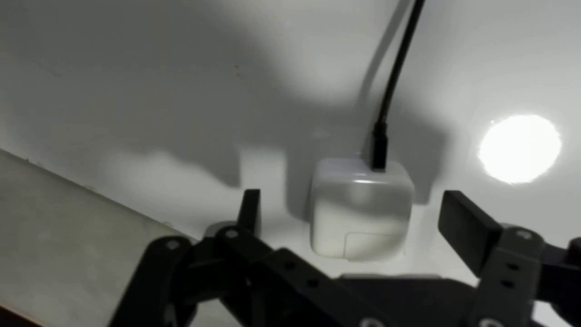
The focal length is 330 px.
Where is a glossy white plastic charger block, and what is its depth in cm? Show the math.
Location: (361, 199)
Edge pixels: (358, 261), (364, 163)
Size in pixels = sqrt((364 - 358)^2 + (261 - 163)^2) = 98 px
Physical size: about 4.9 cm
Depth = focal length * physical size / size in pixels = 330 * 4.9 / 98 = 16.5 cm
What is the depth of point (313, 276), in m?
0.087
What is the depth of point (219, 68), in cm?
16.4
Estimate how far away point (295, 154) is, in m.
0.177
